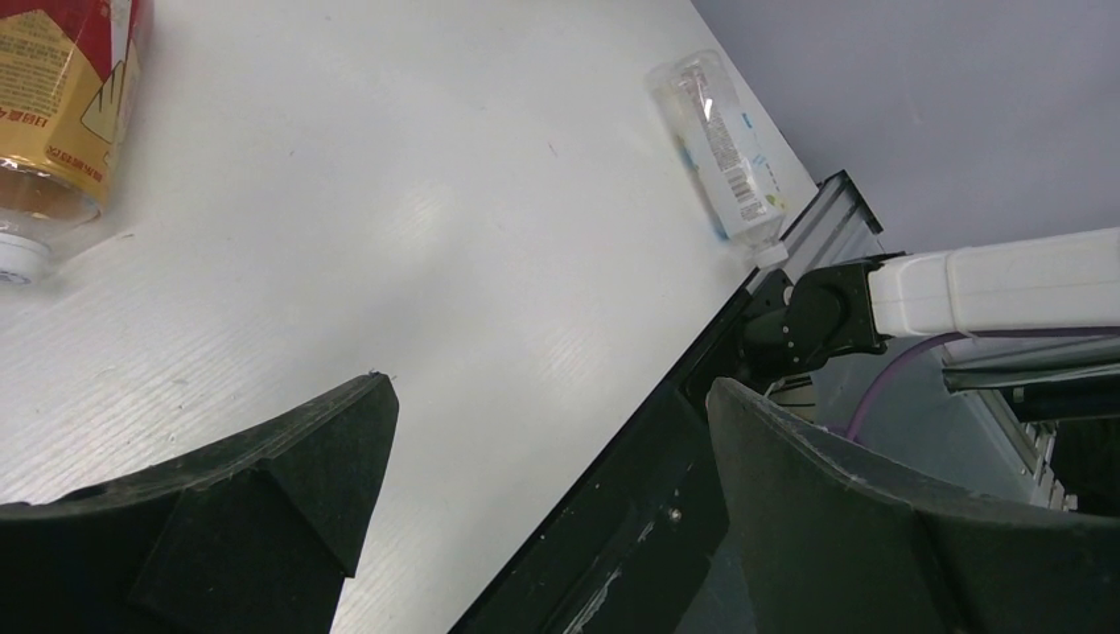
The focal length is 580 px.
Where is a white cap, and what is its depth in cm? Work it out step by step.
Position in the image: (25, 256)
Edge pixels: (25, 238), (25, 284)
Apparent size = 284 - 238 = 46 px
Actual size ≈ 2.3 cm
Distance from the camera = focal length × actual size / apparent size = 580 × 2.3 / 46 = 29.0 cm
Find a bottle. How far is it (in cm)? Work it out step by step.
Position in the image: (694, 89)
Edge pixels: (680, 59), (777, 263)
Apparent size = √((777 - 680)² + (263 - 59)²) = 226 px
Actual size ≈ 21.4 cm
Distance from the camera = focal length × actual size / apparent size = 580 × 21.4 / 226 = 54.9 cm
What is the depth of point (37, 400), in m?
0.287
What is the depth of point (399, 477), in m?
0.366
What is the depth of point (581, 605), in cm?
40.6
